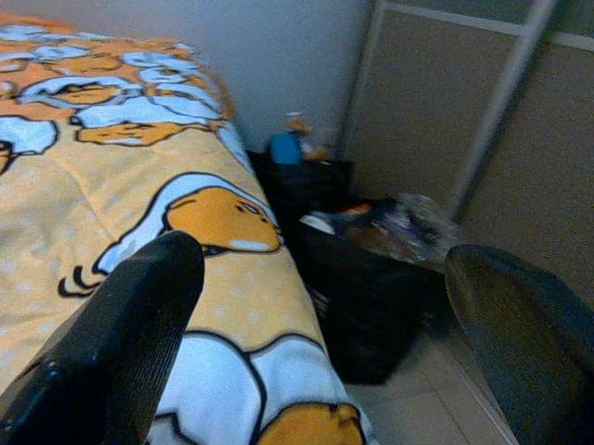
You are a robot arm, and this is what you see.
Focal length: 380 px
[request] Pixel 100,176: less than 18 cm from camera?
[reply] nope
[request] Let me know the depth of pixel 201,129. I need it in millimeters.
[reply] 557 mm from the camera.
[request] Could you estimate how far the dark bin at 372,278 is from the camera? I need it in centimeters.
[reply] I'd estimate 85.5 cm.
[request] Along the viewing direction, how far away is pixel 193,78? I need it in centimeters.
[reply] 82.2 cm.
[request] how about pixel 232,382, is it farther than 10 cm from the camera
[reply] yep
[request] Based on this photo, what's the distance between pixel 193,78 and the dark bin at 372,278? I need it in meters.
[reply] Just about 0.599 m.
